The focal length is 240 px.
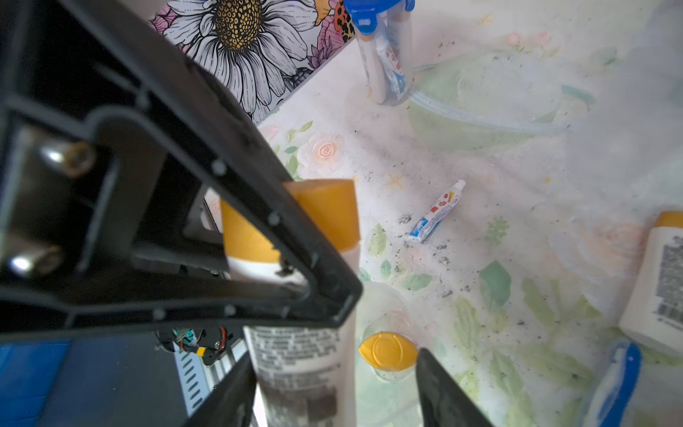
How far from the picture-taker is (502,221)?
0.277 meters

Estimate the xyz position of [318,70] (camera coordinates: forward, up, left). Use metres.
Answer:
(0.497, 0.296, 0.034)

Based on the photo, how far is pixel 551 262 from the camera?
0.816 feet

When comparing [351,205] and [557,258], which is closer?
[351,205]

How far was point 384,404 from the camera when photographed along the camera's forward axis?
0.826 feet

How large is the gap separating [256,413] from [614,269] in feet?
1.219

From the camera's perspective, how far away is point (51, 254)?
0.048 m

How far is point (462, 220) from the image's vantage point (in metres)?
0.291

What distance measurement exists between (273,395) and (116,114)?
0.257 feet

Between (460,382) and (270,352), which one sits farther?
(460,382)

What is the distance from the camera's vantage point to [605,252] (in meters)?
0.238

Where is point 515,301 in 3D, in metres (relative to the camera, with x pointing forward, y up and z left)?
(0.247, -0.075, -0.187)

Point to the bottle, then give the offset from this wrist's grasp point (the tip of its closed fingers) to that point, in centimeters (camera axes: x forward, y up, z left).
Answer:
(296, 354), offset (-2.6, 1.5, 1.2)

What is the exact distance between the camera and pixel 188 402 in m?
0.320

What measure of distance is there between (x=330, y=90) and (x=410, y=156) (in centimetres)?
21.7

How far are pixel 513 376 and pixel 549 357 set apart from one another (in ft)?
0.118

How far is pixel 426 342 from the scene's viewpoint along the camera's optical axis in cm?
25.9

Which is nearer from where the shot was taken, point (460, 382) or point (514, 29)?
point (460, 382)
